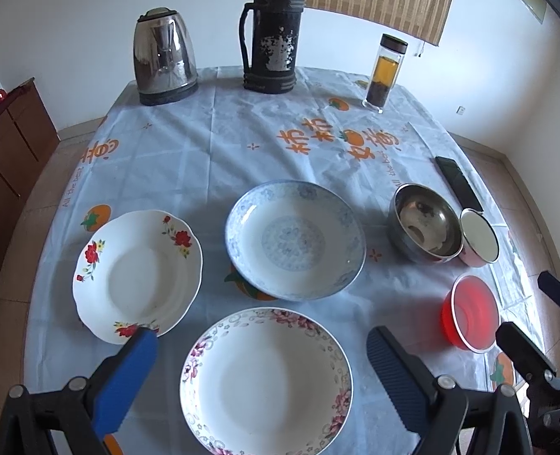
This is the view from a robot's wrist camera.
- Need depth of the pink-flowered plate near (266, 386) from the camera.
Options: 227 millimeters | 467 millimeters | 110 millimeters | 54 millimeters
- 227 millimeters
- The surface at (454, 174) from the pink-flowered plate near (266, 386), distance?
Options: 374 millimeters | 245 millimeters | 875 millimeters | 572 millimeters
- 572 millimeters
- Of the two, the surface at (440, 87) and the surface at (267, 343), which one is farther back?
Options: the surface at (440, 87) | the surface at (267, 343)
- the surface at (440, 87)
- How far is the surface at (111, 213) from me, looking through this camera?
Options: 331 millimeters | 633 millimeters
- 331 millimeters
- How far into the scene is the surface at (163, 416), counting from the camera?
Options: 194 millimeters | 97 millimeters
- 194 millimeters
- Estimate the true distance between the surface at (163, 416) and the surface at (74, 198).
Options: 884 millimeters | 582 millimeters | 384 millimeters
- 384 millimeters
